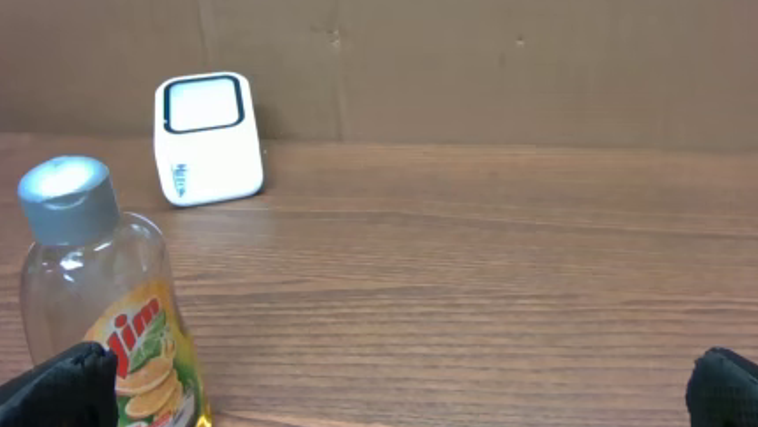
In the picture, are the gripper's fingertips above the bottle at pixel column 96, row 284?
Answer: no
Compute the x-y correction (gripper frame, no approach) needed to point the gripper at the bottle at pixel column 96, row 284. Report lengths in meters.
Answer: 0.129 to the left / 0.066 down
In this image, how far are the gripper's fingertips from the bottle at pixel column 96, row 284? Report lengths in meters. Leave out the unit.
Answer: 0.184
